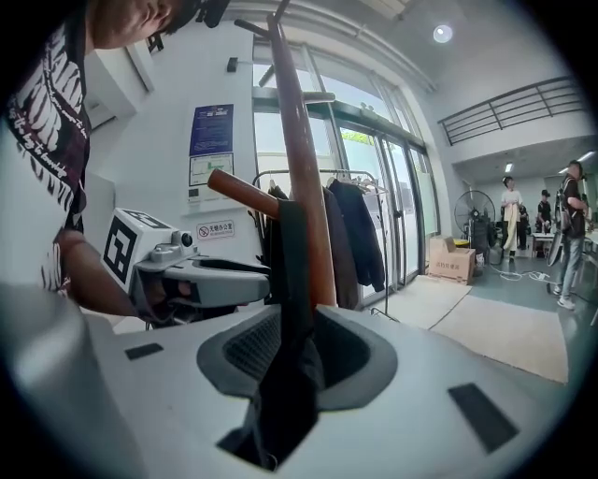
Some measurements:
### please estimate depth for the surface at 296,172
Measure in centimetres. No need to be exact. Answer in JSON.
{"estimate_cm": 13}

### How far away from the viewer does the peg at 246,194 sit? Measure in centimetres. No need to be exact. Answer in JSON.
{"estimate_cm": 11}

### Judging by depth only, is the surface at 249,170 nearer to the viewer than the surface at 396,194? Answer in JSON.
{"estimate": true}

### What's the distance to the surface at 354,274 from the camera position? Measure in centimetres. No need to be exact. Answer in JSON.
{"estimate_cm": 77}

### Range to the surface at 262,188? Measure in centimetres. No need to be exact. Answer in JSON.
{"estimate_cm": 91}

